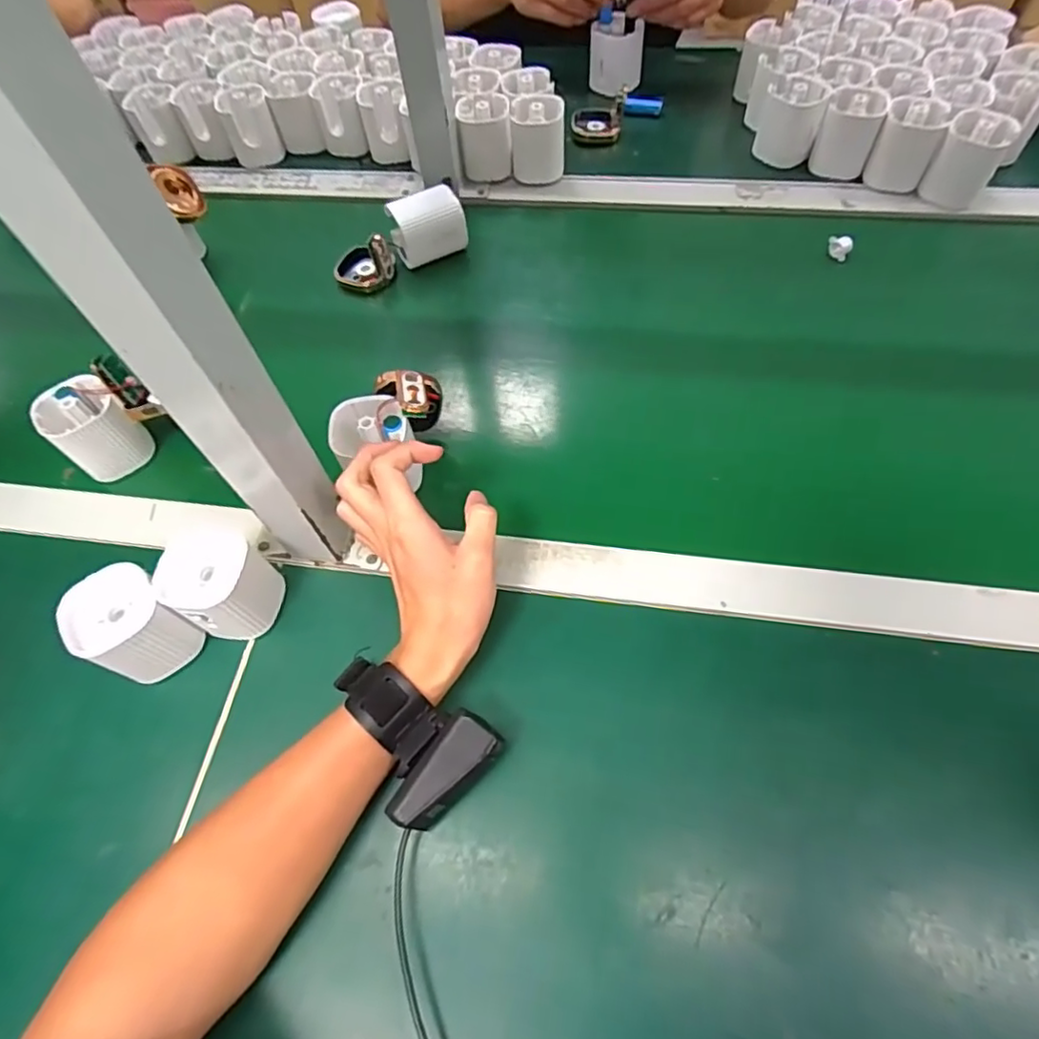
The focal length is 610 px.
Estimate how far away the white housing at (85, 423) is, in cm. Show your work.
Opposite edges: (51, 387), (134, 473)
Actual size: about 9.5 cm
Size in pixels = sqrt((134 - 51)^2 + (473 - 387)^2) = 120 px
Distance from the camera = focal length * actual size / size in pixels = 610 * 9.5 / 120 = 48.3 cm
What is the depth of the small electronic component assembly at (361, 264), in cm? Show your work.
Opposite edges: (338, 283), (393, 246)
Actual size: about 6.5 cm
Size in pixels = sqrt((393 - 338)^2 + (283 - 246)^2) = 66 px
Distance from the camera = focal length * actual size / size in pixels = 610 * 6.5 / 66 = 60.1 cm
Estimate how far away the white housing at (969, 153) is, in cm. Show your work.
Opposite edges: (994, 111), (944, 209)
Actual size: about 10.6 cm
Size in pixels = sqrt((994 - 944)^2 + (209 - 111)^2) = 110 px
Distance from the camera = focal length * actual size / size in pixels = 610 * 10.6 / 110 = 58.8 cm
